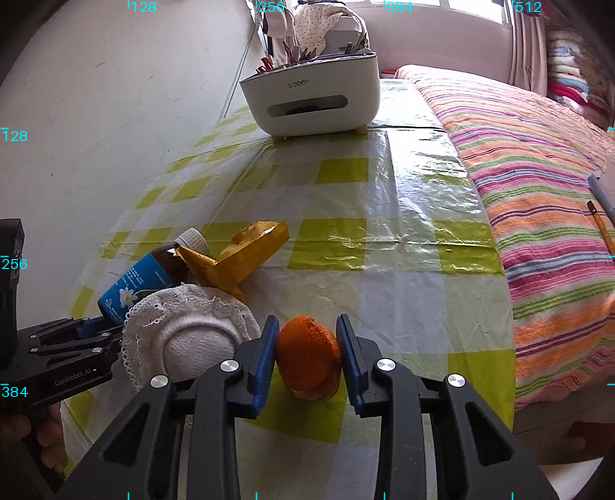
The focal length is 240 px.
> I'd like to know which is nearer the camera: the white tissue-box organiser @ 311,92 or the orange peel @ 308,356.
Closer: the orange peel
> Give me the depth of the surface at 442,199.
19.0 centimeters from the camera.
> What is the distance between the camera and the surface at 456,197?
It's about 18.8 centimeters away.
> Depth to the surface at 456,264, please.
About 14.7 centimeters from the camera.
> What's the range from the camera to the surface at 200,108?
It's 72.4 centimeters away.
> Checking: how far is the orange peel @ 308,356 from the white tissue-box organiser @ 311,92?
approx 30.2 centimeters
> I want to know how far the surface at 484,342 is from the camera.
Depth: 10.9 centimeters.
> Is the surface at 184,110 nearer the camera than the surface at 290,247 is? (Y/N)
N
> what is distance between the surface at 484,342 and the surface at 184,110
Around 98.6 centimeters, point to point.
